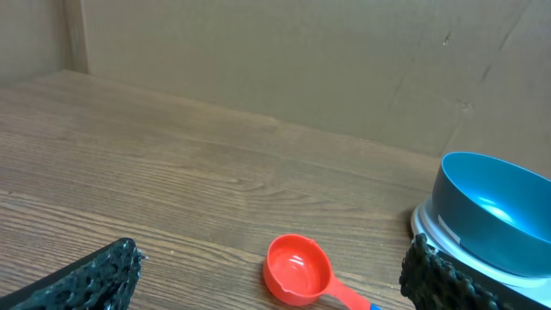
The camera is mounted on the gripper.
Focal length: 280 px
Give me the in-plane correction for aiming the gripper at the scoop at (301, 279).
2.5 cm to the right, then 15.2 cm down
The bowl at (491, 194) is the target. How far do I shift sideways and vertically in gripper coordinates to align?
29.6 cm to the right, then 14.3 cm down
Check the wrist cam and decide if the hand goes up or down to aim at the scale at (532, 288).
Down
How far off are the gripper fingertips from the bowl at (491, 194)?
Roughly 41.3 cm
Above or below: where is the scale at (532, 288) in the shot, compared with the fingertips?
Below
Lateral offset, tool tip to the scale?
27.1 cm to the right
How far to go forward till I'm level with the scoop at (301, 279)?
Roughly 11.7 cm
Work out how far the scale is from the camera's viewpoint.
Roughly 29.3 cm
